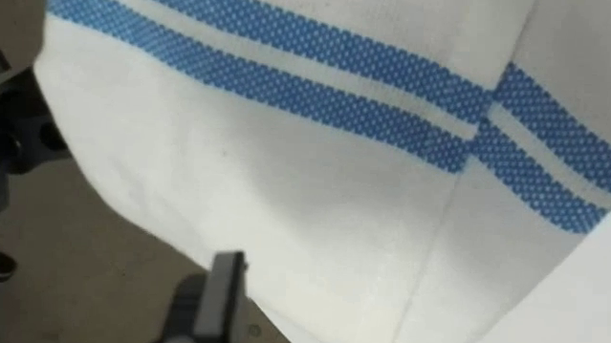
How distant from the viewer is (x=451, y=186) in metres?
0.17

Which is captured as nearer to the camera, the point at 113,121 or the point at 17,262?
the point at 113,121

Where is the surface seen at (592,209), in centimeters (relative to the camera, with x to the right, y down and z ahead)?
(6.3, 0.9, 15.5)

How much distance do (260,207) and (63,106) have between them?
0.213 ft

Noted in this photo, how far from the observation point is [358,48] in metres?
0.17

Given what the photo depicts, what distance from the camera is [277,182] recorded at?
187mm

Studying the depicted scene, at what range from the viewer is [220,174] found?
0.19 m

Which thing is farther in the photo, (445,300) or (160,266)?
(160,266)

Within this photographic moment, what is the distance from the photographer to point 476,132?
0.548 feet

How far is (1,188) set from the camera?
24.2 centimetres

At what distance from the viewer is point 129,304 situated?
1531 mm

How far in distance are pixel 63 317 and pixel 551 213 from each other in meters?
1.59

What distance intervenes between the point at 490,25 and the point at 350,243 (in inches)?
2.66

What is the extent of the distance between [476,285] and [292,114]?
65 mm

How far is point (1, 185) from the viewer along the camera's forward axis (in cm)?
24.2

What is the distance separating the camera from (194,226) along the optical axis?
0.21 m

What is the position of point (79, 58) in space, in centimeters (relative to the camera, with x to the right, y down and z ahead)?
(-6.2, -3.1, 19.5)

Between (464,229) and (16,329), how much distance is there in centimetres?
167.1

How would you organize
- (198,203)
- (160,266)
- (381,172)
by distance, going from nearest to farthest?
1. (381,172)
2. (198,203)
3. (160,266)

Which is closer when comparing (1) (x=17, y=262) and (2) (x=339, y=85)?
(2) (x=339, y=85)

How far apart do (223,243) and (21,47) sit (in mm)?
1214

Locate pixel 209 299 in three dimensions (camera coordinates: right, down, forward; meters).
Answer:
(-0.018, 0.025, 0.134)

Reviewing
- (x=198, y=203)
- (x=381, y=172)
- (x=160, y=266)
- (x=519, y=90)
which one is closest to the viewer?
(x=519, y=90)
